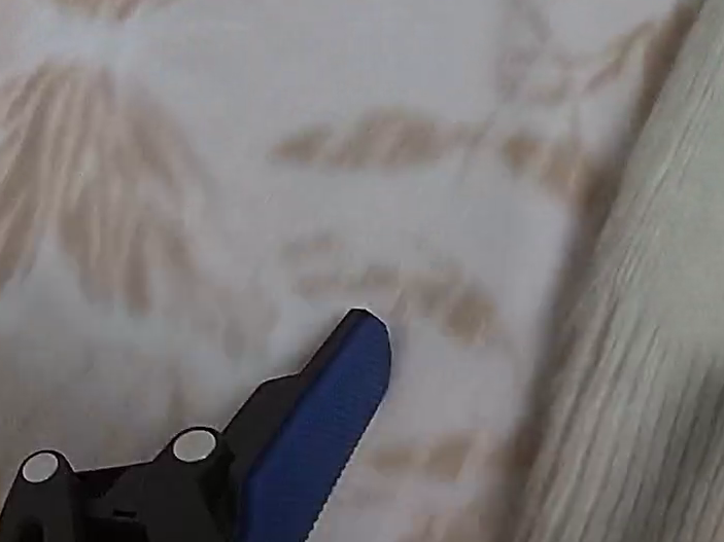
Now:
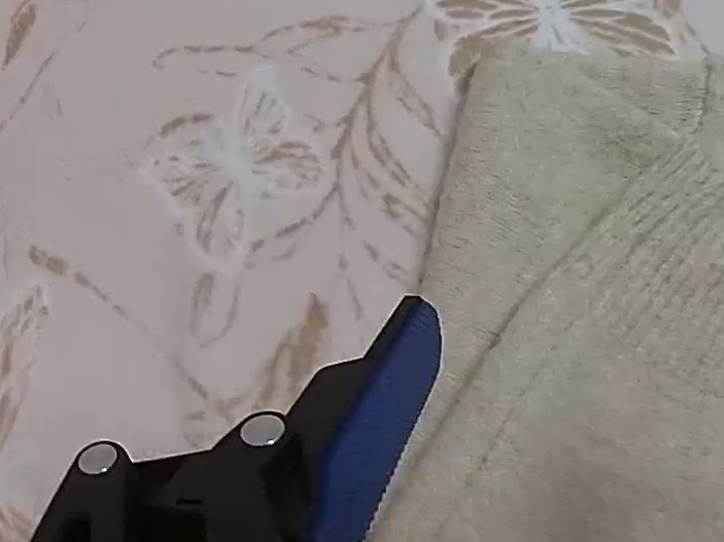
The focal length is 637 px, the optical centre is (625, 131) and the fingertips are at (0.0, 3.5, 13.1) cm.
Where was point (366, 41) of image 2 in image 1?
out of view
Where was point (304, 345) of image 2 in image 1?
[665, 40]
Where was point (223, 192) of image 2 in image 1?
out of view
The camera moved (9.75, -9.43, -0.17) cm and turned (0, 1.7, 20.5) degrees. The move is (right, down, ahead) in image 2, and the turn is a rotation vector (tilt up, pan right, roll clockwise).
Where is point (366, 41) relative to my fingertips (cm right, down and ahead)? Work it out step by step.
Same point in image 1: out of view, so can't triangulate
Depth by eye: about 23.9 cm
Right of the camera: about -10.4 cm
Down from the camera: about -3.6 cm
From the fingertips = (right, down, depth) - fingertips = (-10.4, -3.6, 23.9) - (0.0, 3.5, 13.1) = (-10.4, -7.1, 10.8) cm
Would closing now pinch that exact spot? no
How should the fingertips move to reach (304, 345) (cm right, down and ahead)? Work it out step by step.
Same point in image 1: (665, 40)
Lens distortion: too large to triangulate
Depth by eye: about 17.4 cm
Right of the camera: about -10.1 cm
Down from the camera: about 6.7 cm
From the fingertips = (right, down, depth) - fingertips = (-10.1, 6.7, 17.4) - (0.0, 3.5, 13.1) = (-10.1, 3.2, 4.3) cm
Would closing now pinch that exact spot? no
